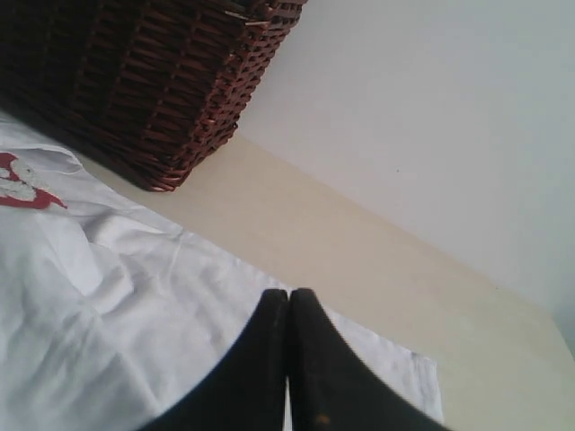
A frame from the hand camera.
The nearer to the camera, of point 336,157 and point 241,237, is point 241,237.
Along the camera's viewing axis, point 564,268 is 0.663 m out.
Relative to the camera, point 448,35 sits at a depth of 0.558 m.
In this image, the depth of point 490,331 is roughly 0.568 m.
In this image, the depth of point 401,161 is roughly 0.646 m.
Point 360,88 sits 0.612 m from the camera.
